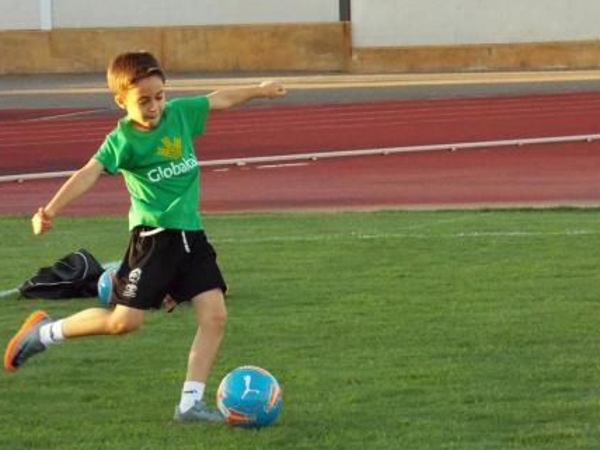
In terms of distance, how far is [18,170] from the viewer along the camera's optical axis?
4868 centimetres

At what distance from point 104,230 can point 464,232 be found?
356cm

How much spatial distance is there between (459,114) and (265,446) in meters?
46.2

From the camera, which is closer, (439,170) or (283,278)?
(283,278)

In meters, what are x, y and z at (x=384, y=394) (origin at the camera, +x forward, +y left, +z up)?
(17.09, -0.38, -0.76)

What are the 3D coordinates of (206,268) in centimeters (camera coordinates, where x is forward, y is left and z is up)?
(1658, 41, -19)

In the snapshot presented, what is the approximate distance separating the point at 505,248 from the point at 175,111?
37.7 feet

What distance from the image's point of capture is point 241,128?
59052mm

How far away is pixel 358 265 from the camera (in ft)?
87.6

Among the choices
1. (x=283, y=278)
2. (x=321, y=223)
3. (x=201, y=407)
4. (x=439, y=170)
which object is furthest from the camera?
(x=439, y=170)

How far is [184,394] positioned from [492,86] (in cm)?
5851

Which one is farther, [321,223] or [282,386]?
[321,223]

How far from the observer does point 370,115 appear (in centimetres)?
6221

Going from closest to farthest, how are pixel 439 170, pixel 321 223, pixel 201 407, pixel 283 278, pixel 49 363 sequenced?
pixel 201 407 < pixel 49 363 < pixel 283 278 < pixel 321 223 < pixel 439 170

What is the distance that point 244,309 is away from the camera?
74.4 feet

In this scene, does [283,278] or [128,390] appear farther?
[283,278]

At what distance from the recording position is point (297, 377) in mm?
18139

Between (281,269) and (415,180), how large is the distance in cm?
1564

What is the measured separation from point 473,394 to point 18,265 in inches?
454

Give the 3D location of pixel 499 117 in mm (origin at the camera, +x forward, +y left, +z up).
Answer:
(59619, -3120, 1686)

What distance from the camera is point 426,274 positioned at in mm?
25408

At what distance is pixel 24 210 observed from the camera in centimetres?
3859

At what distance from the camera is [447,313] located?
2189 cm
